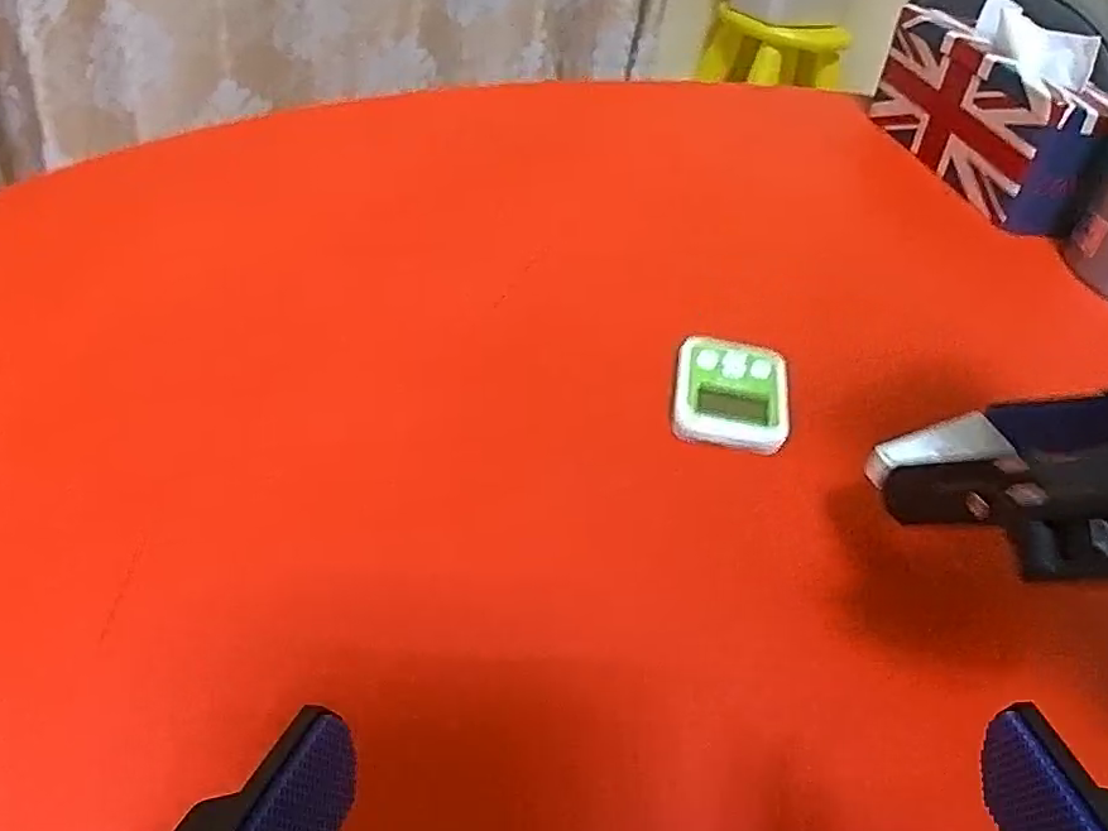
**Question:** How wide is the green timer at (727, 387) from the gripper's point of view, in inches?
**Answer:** Around 1.6 inches across.

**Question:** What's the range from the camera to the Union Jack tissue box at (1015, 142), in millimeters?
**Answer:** I'd say 398 millimeters.

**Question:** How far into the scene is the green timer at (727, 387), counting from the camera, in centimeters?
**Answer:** Looks like 27.5 centimeters.

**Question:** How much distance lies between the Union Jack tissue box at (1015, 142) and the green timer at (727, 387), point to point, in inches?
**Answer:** About 11.2 inches apart.

